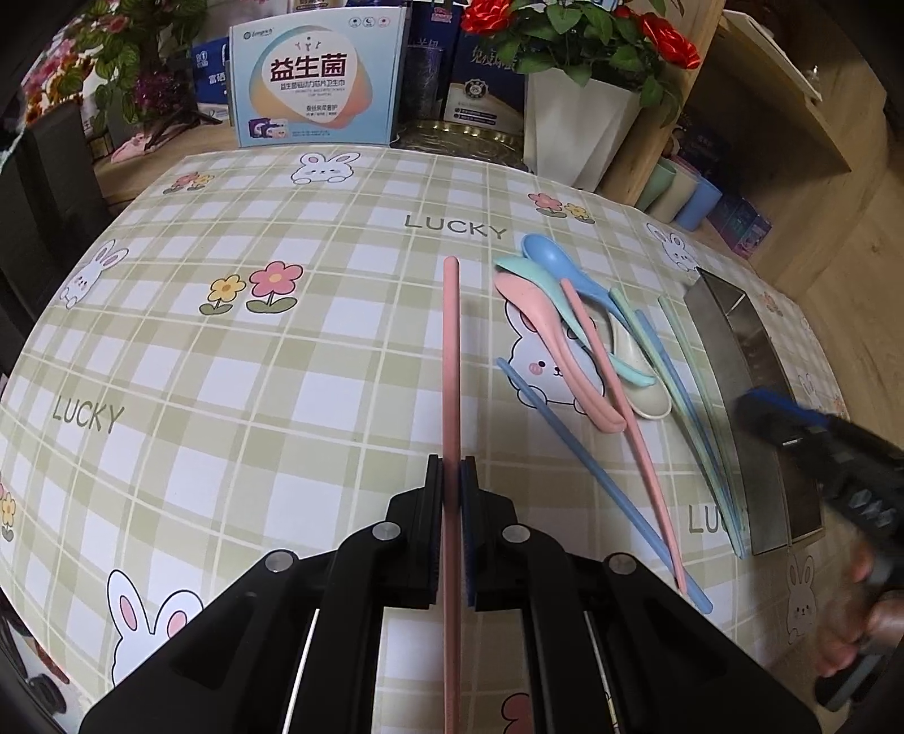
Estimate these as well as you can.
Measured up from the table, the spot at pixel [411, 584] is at 3.6 in.
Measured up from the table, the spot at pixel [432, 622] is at 0.0 in.
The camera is 6.7 in above the table.
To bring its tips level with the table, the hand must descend 1.7 in.
